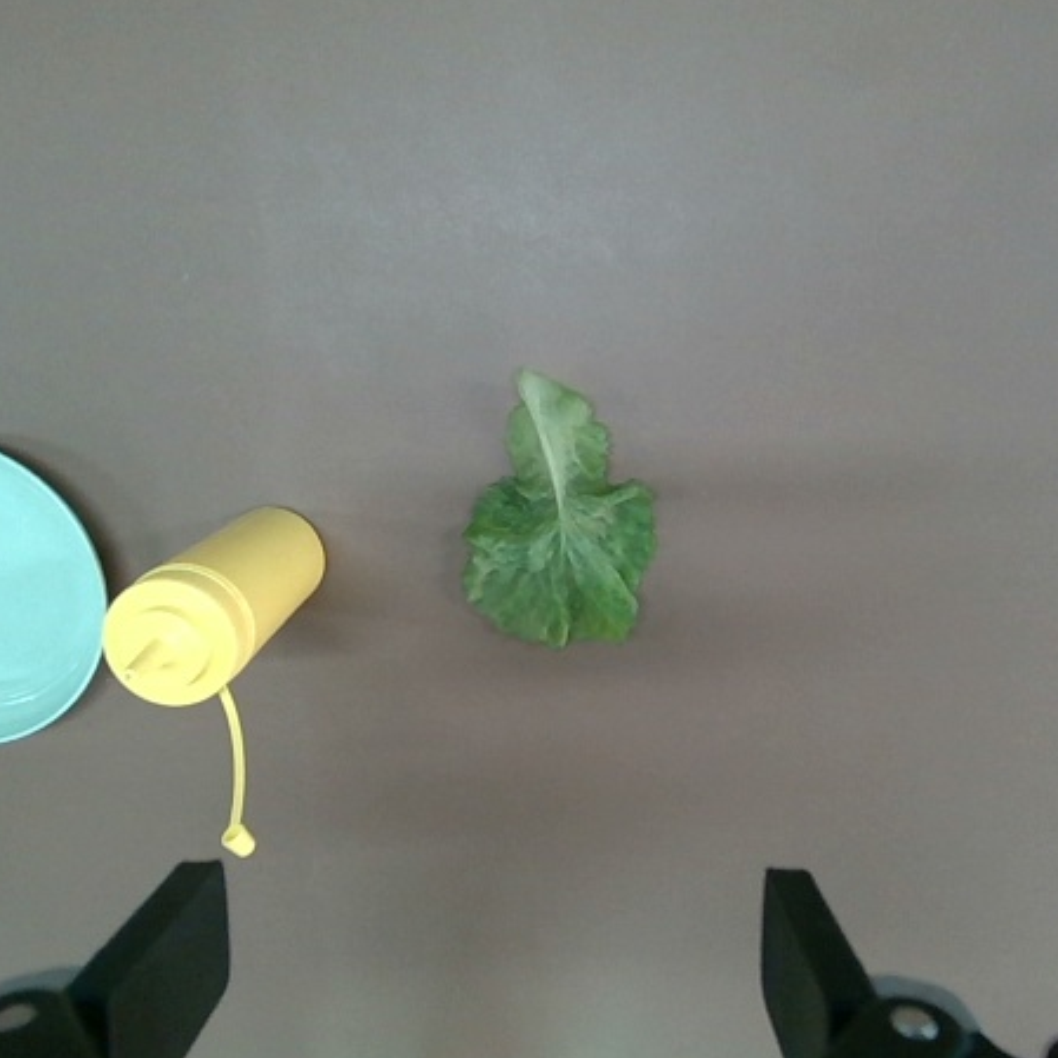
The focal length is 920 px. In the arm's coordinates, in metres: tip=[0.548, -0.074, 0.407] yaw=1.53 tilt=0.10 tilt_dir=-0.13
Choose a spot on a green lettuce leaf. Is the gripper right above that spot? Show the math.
Green lettuce leaf: pixel (561, 540)
Spot straight below the gripper: (545, 513)
Offset right in the image ≈ 0.010 m
Offset up in the image ≈ -0.017 m
Image right, in the arm's axes = (cos(yaw), sin(yaw)) = (cos(1.53), sin(1.53)) = (0.041, 0.999)
Image up, in the arm's axes = (-sin(yaw), cos(yaw)) = (-0.999, 0.041)
Move = offset right × image right + offset up × image up = 0.010 × (0.041, 0.999) + (-0.017) × (-0.999, 0.041) = (0.017, 0.009) m
Target = tip + move = (0.548, -0.074) + (0.017, 0.009) = (0.565, -0.065) m
Distance to move = √(0.017² + 0.009²) = 0.019 m
Lined up (within 0.02 m)? 0.019 < 0.02, so yes
